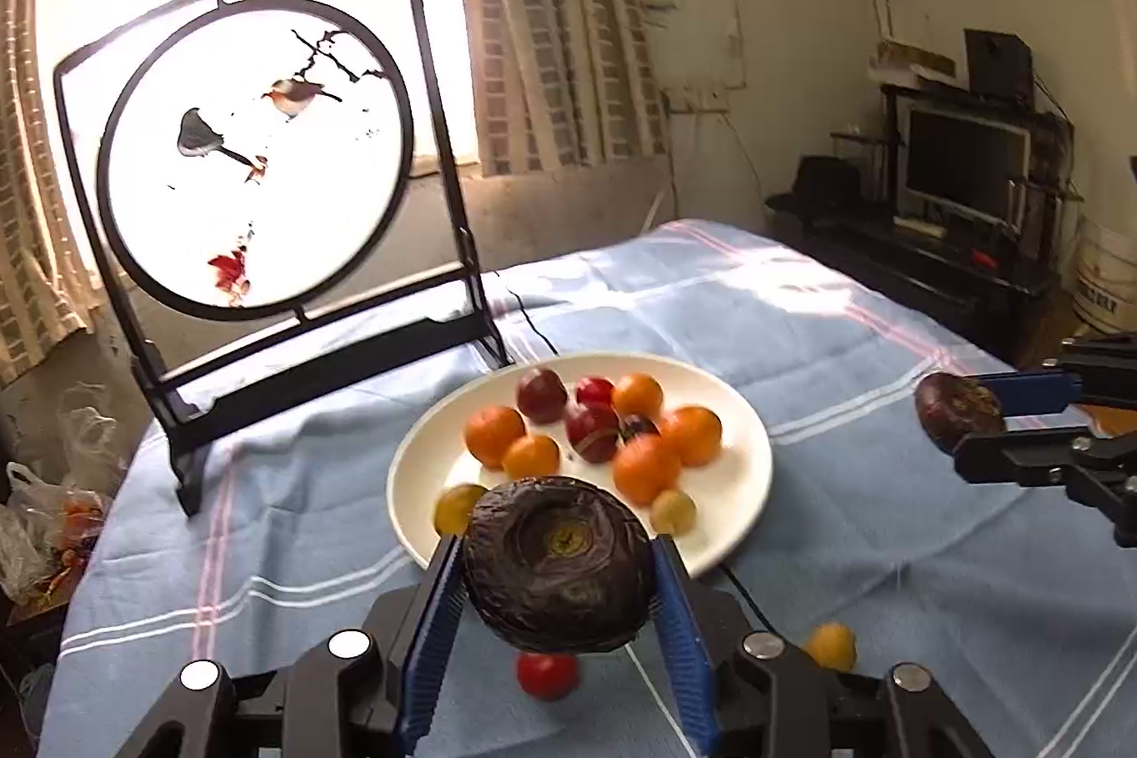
For my lab report, what is the width of the dark wrinkled fruit located at (559, 559) (cm)? No need to be exact. Digits only.
4
I want to know how far the dark wrinkled fruit located at (559, 559) is from the camera. (Unit: cm) No need to be exact. Digits only.
11
Now find how far the white plate located at (730, 489) is from the dark wrinkled fruit located at (559, 559). (Unit: cm) No need to be exact. Digits only.
24
Give me the range from the camera to the red tomato-like fruit located at (545, 676). (Unit: cm) No need to be exact. Digits only.
22
